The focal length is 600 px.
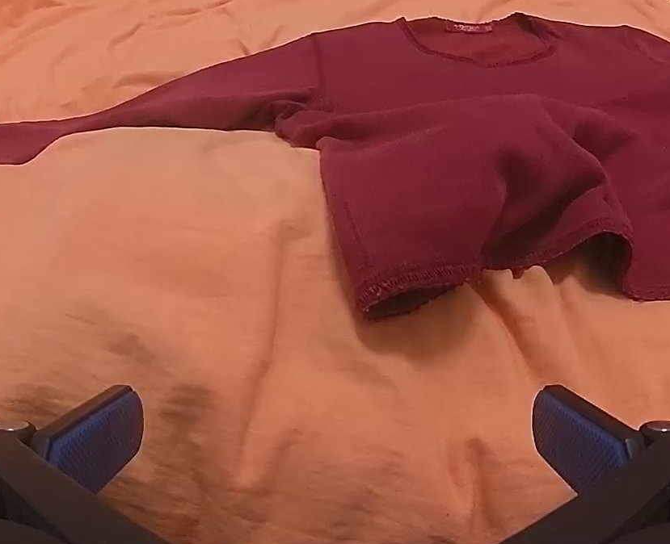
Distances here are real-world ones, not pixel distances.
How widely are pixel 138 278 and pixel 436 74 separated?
0.407 metres

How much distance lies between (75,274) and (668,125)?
431mm

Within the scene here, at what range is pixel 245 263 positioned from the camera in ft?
0.814

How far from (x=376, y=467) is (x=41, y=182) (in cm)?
22.5

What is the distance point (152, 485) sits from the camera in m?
0.197

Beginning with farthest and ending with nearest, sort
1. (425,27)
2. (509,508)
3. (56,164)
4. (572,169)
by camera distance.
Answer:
(425,27), (56,164), (572,169), (509,508)

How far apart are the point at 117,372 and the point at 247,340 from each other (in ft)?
0.167

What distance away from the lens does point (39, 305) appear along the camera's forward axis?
213mm

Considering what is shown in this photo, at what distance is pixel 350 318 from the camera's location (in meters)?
0.239

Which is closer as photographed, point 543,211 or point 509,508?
point 509,508

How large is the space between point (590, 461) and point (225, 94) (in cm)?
47.2

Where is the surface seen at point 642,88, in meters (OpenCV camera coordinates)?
(0.260, -0.153, 0.449)

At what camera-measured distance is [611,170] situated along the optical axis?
1.091 feet

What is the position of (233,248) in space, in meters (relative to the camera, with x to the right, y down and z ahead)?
(-0.042, -0.010, 0.252)

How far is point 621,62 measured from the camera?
53.5 centimetres

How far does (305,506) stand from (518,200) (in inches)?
6.26

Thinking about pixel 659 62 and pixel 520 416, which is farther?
pixel 659 62

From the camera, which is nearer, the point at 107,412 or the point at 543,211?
the point at 107,412

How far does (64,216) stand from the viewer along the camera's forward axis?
25.5 cm

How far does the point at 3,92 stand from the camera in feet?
1.939

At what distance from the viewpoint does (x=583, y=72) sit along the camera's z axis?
1.717 ft

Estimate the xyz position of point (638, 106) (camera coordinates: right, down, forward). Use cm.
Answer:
(25.0, -13.4, 43.9)

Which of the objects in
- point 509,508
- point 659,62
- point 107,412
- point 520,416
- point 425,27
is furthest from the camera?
point 425,27
